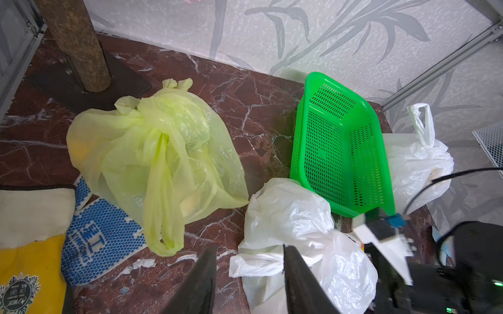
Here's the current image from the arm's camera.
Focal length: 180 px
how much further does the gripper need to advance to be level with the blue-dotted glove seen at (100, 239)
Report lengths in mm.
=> Approx. 122 millimeters.
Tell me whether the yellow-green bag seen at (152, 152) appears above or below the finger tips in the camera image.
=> In the camera image, the yellow-green bag seen at (152, 152) is above the finger tips.
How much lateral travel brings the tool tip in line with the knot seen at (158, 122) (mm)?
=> From here, 95 millimeters left.
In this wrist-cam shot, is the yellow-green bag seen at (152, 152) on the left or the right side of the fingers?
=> Left, that's it.
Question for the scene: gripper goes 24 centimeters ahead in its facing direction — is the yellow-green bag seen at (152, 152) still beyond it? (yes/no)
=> no
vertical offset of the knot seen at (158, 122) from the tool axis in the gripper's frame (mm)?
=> Move 35 millimeters up.
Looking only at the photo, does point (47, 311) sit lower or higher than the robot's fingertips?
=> Point (47, 311) is lower in the photo.
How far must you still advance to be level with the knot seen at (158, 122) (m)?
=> Estimated 0.115 meters.
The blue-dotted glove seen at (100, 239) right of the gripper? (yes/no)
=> no
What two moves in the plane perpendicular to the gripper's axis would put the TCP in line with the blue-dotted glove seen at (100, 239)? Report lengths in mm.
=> Shift 226 millimeters left and 136 millimeters down.
